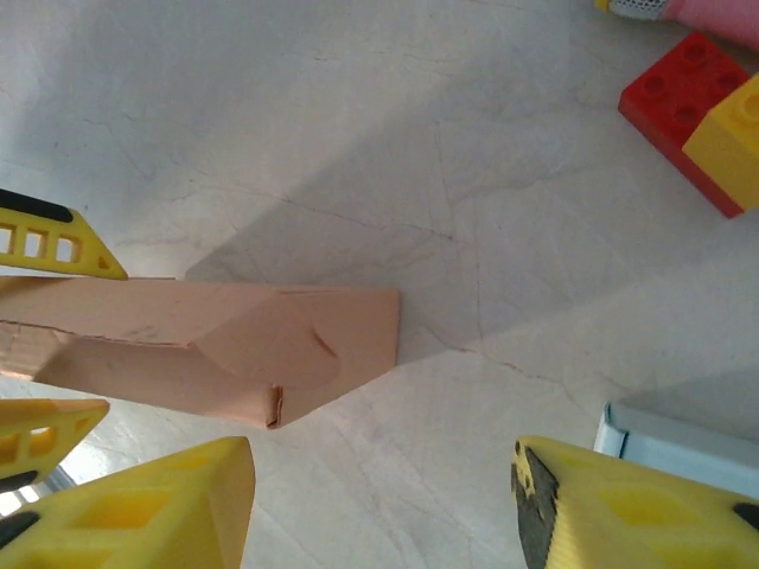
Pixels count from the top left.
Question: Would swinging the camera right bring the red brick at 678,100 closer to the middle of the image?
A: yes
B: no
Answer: A

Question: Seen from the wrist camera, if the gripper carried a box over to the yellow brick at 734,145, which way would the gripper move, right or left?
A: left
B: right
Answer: B

